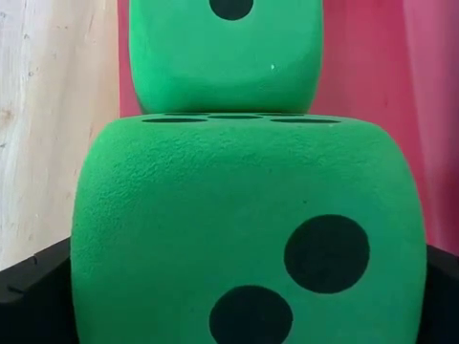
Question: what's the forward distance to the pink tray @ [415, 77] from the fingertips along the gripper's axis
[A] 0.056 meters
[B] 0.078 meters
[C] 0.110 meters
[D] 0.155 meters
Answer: [C]

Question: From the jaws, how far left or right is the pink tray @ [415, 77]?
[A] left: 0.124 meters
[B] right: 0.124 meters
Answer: [B]

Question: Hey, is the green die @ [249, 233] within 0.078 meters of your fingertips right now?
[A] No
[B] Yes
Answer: [B]

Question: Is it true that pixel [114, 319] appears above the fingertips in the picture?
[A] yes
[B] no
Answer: [B]

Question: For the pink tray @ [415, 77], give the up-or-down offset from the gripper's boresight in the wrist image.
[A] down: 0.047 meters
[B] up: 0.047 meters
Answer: [B]

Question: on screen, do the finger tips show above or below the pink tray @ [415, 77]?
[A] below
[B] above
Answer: [A]

